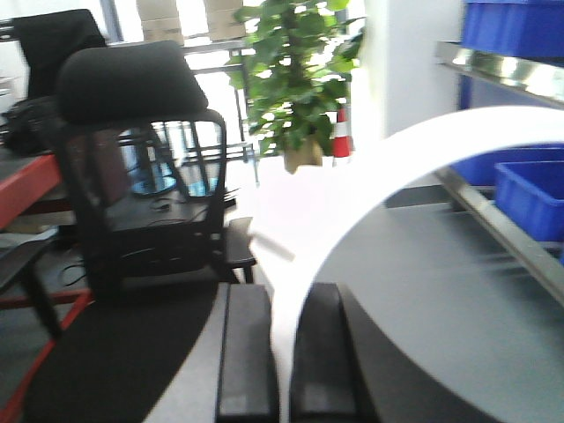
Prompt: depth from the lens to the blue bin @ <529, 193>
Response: ~143.4 centimetres.

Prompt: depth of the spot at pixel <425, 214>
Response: ~232.1 centimetres.

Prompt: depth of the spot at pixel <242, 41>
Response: ~261.9 centimetres.

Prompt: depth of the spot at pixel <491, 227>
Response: ~161.8 centimetres.

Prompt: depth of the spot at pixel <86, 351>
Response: ~108.4 centimetres.

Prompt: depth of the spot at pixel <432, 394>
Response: ~6.8 centimetres.

